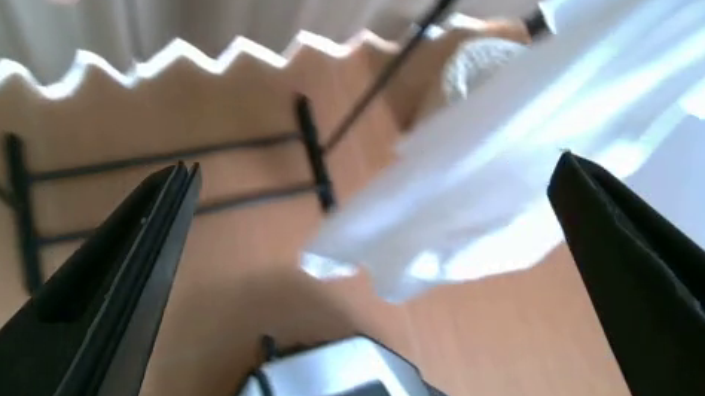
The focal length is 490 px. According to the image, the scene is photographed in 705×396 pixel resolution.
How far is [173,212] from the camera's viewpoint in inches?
7.45

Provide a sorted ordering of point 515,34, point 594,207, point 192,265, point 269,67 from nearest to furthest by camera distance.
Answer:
1. point 594,207
2. point 192,265
3. point 269,67
4. point 515,34

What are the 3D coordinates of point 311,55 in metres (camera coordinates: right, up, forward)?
(-0.129, 0.447, 1.516)

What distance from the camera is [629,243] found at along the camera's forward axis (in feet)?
0.534

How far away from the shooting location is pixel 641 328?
0.154m

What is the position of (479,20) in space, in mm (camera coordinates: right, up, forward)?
(444, 626, 1712)

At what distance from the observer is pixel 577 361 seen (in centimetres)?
151.7

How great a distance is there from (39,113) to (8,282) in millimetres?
423

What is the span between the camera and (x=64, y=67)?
119.5 cm

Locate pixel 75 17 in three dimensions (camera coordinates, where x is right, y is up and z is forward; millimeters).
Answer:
(-633, 413, 1080)

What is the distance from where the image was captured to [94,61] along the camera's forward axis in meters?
1.265

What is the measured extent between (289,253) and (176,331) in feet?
1.126

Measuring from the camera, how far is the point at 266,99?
1424 mm

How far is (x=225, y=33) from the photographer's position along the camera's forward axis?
1.298m

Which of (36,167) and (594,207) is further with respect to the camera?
(36,167)

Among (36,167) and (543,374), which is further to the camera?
(543,374)

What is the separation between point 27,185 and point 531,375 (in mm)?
1454

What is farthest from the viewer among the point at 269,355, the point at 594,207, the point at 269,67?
the point at 269,67

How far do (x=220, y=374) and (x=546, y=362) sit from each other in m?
0.956

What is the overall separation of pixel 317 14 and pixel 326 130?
34.0cm

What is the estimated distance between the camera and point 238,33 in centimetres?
136.5

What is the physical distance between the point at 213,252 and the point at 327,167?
0.406m

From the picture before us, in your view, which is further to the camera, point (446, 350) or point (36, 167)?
point (446, 350)
